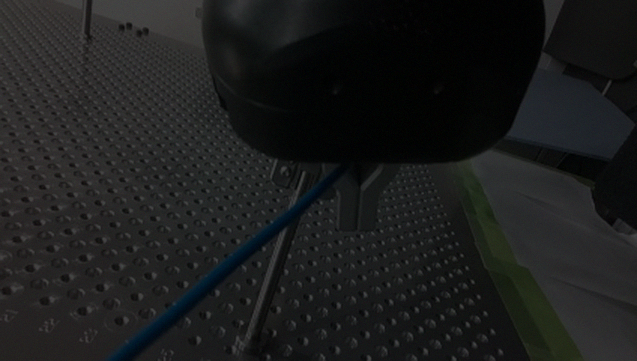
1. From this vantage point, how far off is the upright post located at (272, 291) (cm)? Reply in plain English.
The depth is 24.3 centimetres.
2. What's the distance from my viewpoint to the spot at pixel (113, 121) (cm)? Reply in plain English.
I'd estimate 45.3 centimetres.
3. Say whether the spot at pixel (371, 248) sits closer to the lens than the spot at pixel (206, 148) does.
yes
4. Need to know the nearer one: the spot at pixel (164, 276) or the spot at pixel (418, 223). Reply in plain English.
Pretty sure it's the spot at pixel (164, 276).
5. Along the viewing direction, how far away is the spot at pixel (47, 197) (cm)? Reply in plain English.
Depth: 32.1 centimetres.
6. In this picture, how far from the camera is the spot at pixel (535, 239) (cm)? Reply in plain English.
I'd estimate 53.6 centimetres.
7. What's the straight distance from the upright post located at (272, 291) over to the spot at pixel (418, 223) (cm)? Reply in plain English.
Close to 25.3 centimetres.
